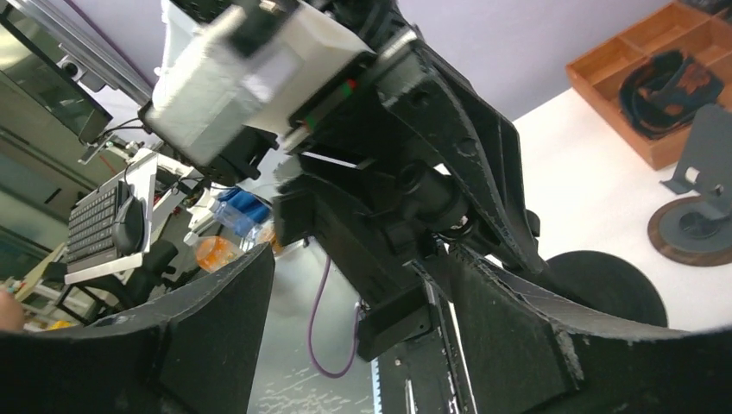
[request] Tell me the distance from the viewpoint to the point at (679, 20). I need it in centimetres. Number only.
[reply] 58.7
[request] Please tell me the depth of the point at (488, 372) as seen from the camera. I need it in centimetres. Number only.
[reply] 10.2
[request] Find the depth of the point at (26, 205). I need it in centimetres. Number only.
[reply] 450.2
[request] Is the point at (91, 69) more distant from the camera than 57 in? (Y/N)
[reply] N.
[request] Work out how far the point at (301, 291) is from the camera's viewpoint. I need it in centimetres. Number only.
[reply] 82.3
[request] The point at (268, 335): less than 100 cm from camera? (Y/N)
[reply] Y.
